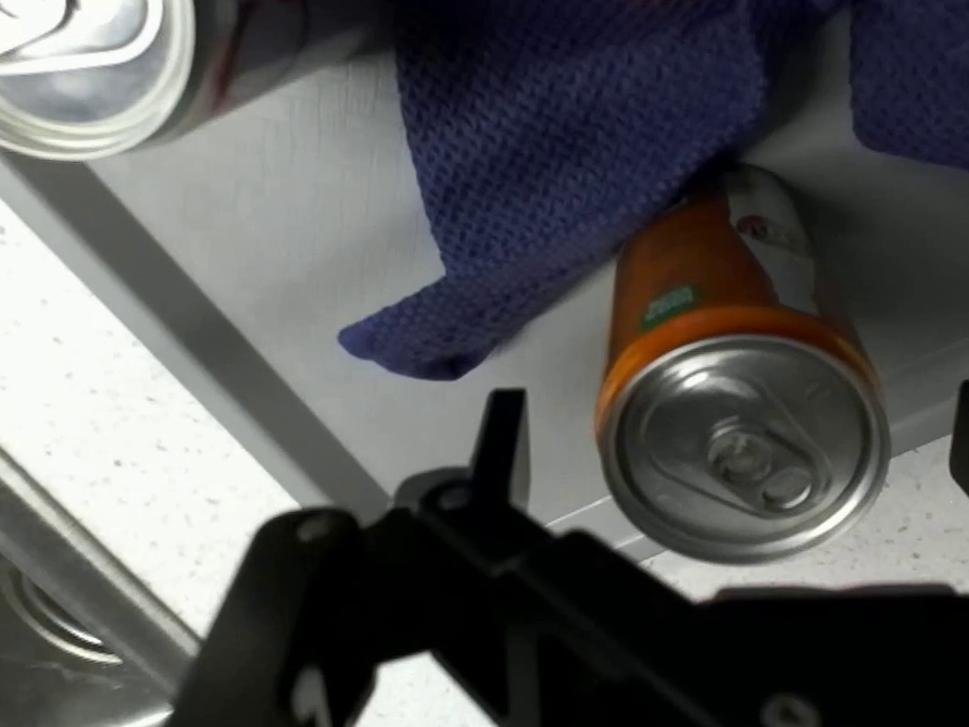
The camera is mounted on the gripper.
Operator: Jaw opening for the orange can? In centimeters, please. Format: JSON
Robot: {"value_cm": 5.2}
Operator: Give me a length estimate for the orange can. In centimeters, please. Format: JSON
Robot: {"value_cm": 8.2}
